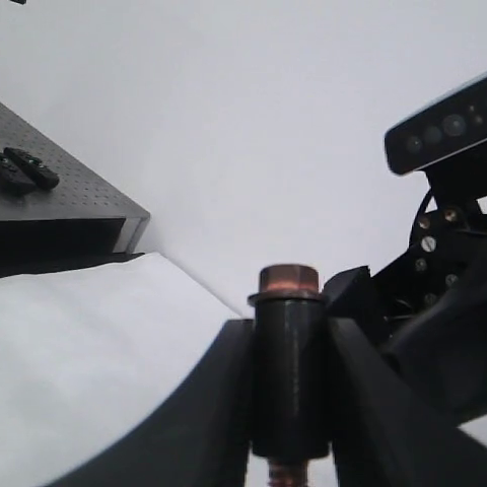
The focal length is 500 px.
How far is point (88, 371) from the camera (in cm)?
55.2
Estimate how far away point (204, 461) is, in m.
0.064
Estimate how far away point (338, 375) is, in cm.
9.6
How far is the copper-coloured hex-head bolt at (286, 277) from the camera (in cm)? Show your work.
True span: about 1.4 cm
Endpoints: (260, 277), (318, 277)
Span in the image = 318 - 260 = 58 px
Depth = focal length * true span / span in the image = 500 * 1.4 / 58 = 12.1 cm
